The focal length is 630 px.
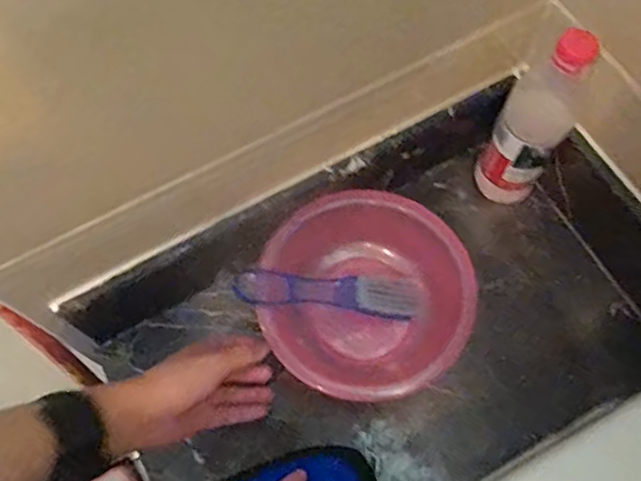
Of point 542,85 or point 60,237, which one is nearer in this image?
point 60,237

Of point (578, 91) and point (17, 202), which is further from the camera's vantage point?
point (578, 91)

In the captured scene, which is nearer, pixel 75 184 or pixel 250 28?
pixel 250 28

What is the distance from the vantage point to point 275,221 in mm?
596

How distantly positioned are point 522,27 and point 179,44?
1.126 ft

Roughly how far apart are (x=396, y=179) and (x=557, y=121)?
0.552 ft

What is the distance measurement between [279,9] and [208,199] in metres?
0.198

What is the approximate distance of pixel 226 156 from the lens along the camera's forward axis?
1.644 feet

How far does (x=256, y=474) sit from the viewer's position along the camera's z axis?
1.881 ft

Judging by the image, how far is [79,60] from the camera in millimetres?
342

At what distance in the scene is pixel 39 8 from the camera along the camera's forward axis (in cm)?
30.8

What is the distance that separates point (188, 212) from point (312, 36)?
196mm

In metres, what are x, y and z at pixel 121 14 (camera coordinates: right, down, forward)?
(-0.106, -0.120, 0.333)

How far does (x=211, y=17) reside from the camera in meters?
0.366

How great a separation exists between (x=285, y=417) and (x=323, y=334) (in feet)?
0.285

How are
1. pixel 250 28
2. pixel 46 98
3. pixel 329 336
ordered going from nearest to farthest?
pixel 46 98, pixel 250 28, pixel 329 336

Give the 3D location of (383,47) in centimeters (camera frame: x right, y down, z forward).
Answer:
(5.0, -15.1, 49.0)

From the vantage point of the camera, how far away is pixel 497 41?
57.2cm

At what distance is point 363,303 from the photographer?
59.3 centimetres

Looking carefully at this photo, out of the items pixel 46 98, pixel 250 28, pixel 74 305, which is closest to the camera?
pixel 46 98

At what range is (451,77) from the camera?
583mm

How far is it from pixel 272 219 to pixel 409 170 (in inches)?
6.41

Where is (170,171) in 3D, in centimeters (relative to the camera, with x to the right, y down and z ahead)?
(-11.6, -5.3, 48.3)
